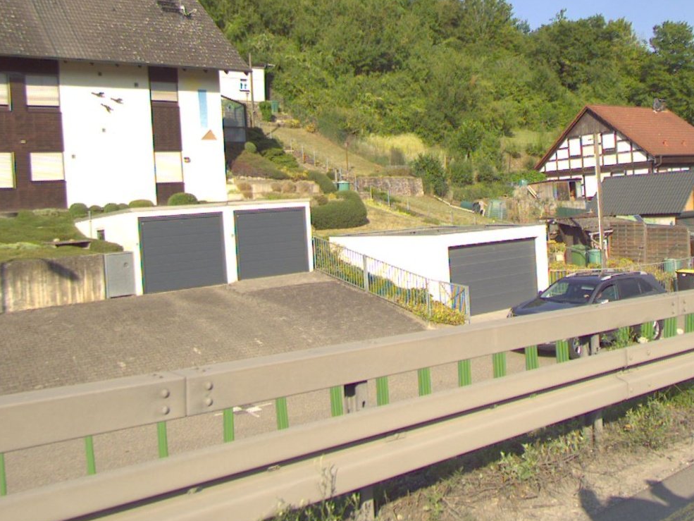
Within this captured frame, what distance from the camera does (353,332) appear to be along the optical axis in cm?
1819

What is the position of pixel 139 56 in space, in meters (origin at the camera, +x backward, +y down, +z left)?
(-27.71, -7.84, 8.22)

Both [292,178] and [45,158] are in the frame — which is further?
[292,178]

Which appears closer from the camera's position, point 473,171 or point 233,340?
point 233,340

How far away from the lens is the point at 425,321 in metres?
19.3

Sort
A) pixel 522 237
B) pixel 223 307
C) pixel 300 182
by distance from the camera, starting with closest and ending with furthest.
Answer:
pixel 223 307 < pixel 522 237 < pixel 300 182

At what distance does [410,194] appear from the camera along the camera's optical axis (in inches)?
1650

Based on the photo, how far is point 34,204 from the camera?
26380mm

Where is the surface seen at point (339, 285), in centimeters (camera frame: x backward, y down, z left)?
(-2184, 73, 22)

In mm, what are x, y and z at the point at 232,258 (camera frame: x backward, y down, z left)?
(-21806, -64, 3510)

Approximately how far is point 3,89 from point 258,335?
50.7 ft

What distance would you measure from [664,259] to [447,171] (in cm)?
2051

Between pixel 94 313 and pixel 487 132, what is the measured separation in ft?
161

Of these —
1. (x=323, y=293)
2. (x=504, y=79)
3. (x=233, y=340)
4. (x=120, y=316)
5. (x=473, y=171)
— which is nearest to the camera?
(x=233, y=340)

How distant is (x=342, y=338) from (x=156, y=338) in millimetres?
4464

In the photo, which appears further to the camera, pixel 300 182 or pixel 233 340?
pixel 300 182

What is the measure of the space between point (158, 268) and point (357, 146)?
31990 mm

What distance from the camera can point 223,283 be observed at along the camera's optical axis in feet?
70.8

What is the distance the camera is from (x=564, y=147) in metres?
50.9

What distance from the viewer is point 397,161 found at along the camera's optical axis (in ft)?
150

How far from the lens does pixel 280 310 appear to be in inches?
760

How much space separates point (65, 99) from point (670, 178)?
30.8 meters

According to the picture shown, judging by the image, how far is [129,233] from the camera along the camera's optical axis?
20.2 metres
